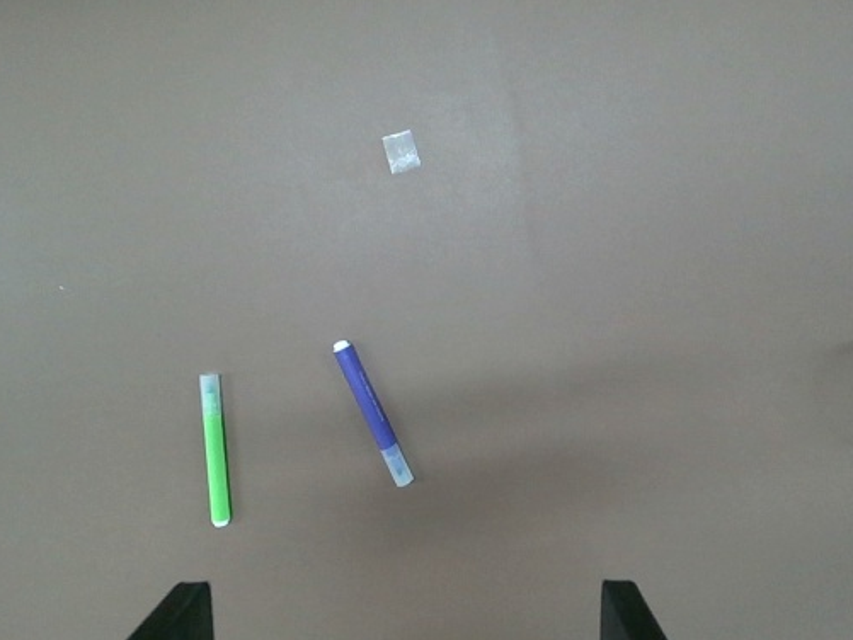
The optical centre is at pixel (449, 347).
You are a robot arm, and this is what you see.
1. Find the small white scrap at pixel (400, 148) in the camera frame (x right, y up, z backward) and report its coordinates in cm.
[-3.9, 16.0, -52.9]
